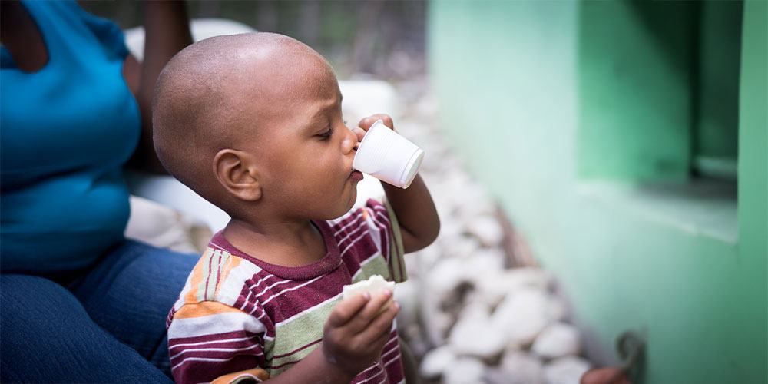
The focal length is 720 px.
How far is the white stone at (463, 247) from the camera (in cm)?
275.6
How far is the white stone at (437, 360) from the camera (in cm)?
201.4
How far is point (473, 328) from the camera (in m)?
2.09
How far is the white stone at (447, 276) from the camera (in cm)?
249.6
